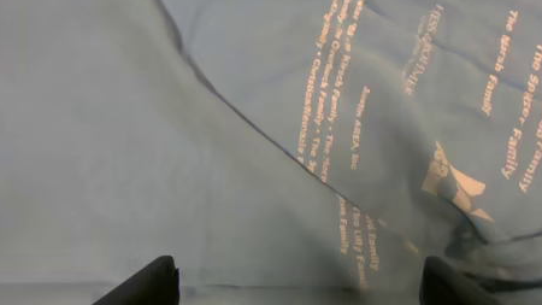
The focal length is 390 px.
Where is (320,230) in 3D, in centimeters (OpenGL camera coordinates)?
(3.1, -4.8, -24.1)

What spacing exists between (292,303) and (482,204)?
14.5cm

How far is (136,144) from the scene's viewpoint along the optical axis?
0.224 meters

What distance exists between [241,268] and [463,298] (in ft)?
0.575

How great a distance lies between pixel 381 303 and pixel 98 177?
0.185 meters

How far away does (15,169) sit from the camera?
0.214 meters

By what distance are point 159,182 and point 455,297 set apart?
0.182 metres

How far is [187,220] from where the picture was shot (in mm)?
228

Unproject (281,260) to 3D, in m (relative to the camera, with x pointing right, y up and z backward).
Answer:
(0.007, -0.065, -0.237)

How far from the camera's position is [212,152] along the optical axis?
0.231m

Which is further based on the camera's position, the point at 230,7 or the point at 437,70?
the point at 437,70

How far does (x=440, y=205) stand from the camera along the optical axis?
254mm

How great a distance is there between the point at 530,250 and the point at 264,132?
207mm

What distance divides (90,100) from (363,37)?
0.167 metres

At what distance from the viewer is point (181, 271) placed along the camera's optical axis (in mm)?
227

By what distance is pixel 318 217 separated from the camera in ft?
0.791

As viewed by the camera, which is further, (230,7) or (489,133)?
(489,133)

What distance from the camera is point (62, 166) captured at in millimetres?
218

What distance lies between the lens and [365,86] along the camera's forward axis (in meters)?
0.247

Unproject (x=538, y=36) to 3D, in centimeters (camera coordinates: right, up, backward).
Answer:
(19.9, 8.6, -27.0)

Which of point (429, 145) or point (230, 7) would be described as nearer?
point (230, 7)
